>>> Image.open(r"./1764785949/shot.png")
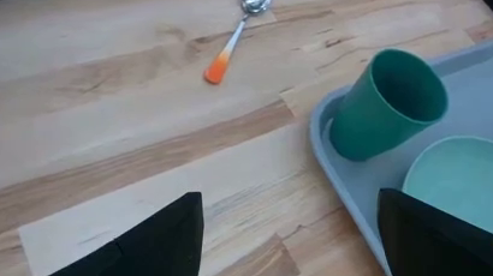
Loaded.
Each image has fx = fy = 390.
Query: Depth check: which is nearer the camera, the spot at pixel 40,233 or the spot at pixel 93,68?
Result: the spot at pixel 40,233
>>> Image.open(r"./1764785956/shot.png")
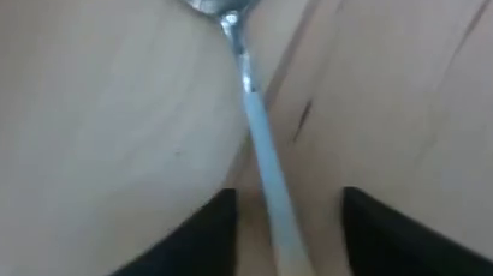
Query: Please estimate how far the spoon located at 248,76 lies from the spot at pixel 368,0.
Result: 3.4cm
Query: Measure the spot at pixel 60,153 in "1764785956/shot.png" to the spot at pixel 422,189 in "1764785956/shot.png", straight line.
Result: 8.9cm
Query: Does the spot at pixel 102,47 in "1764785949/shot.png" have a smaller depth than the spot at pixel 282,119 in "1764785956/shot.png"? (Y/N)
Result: N
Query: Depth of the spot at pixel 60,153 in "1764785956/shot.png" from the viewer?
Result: 9.8cm
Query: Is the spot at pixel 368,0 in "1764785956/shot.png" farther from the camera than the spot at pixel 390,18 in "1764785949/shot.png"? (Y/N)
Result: N
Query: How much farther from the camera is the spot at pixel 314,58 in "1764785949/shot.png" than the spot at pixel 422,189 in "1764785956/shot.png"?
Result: 37.5cm
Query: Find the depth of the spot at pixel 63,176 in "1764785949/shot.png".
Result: 31.8cm
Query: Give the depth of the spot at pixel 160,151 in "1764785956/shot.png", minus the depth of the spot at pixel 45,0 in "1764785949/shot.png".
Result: -30.0cm
